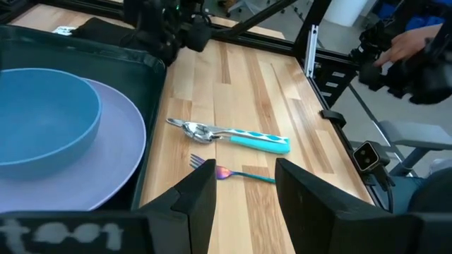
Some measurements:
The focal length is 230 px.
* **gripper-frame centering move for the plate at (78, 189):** Left by 19 centimetres / down by 11 centimetres
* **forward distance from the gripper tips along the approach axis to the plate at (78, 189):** 14 centimetres
